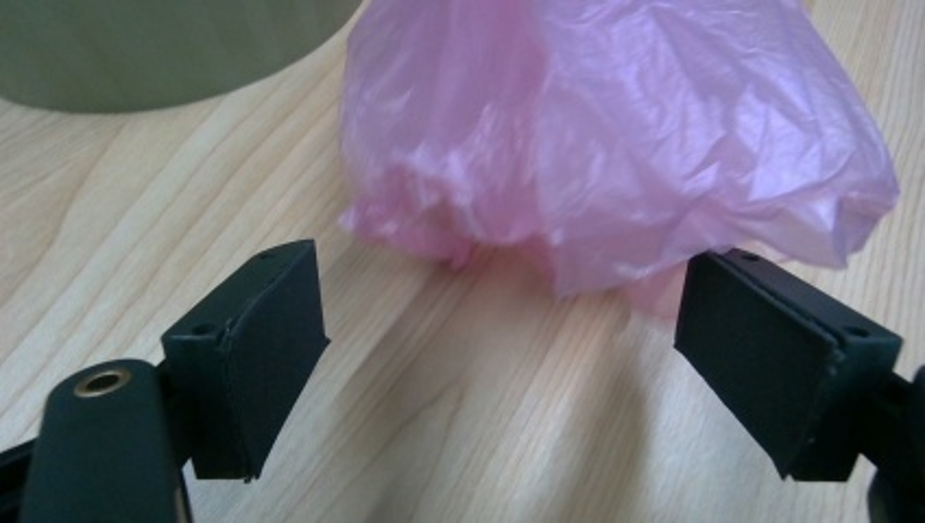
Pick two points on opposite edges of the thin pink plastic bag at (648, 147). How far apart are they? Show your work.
True span ≈ 9.6 cm
Edges: (343, 147), (884, 147)
Span in the image = 884 − 343 = 541 px
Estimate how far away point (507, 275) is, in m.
0.127
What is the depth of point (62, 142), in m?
0.145
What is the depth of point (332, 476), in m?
0.102
